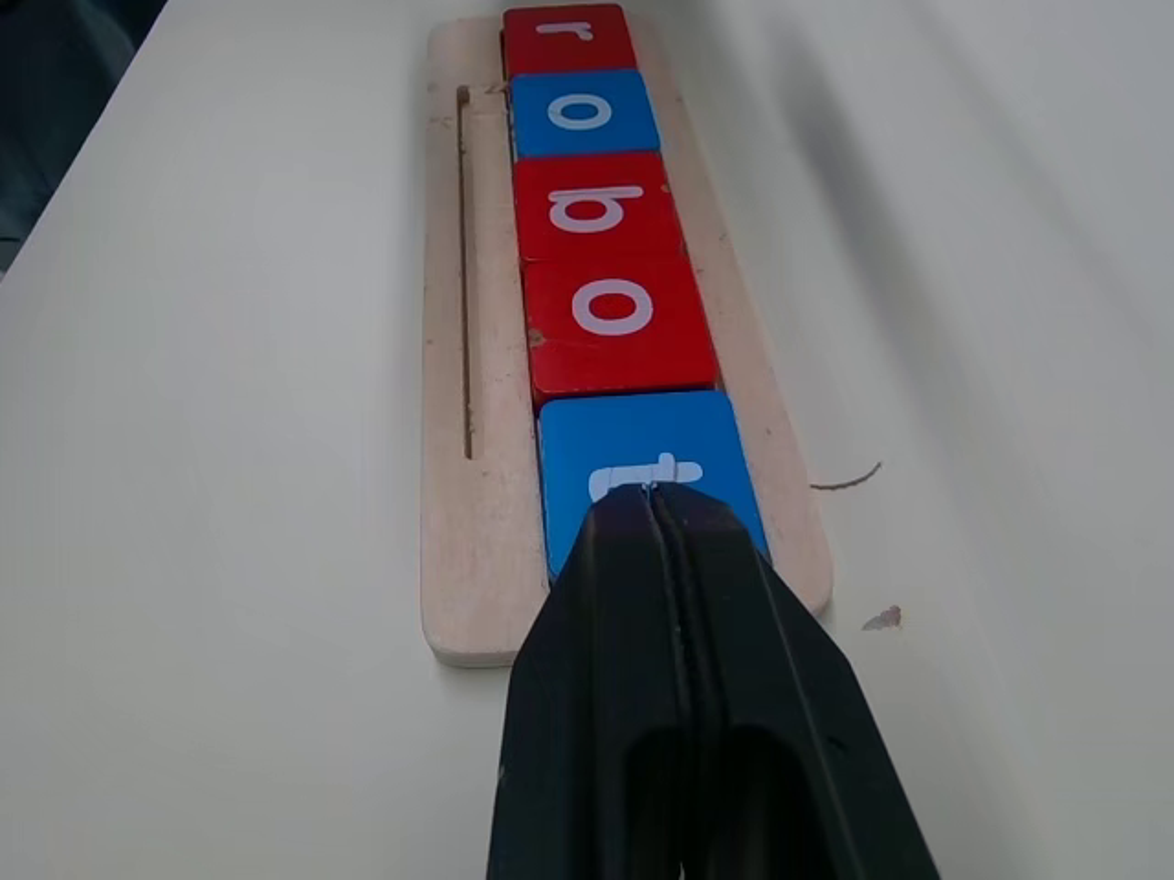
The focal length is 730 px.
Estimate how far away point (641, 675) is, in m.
0.06
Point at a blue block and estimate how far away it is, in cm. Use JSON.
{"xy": [663, 439], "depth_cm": 11.5}
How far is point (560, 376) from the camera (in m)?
0.12
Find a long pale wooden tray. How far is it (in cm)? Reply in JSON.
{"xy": [483, 560], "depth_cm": 11.4}
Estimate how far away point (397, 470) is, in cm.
13.3
